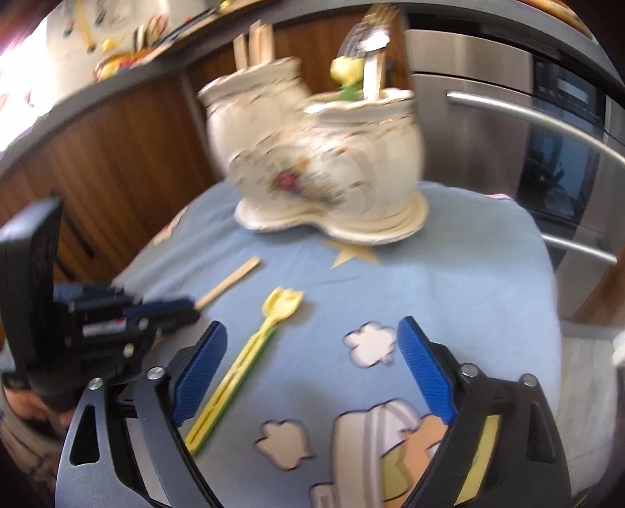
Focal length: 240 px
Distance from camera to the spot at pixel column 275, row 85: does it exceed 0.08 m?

Yes

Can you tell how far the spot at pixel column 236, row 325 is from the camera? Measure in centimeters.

Approximately 16.5 cm

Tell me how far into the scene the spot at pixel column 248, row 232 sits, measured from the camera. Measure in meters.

Approximately 0.242 m

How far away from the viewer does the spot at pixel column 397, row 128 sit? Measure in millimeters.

Approximately 128 mm

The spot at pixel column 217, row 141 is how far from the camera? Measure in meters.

Approximately 0.166 m

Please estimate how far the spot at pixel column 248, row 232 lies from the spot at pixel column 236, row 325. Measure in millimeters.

Approximately 109 mm

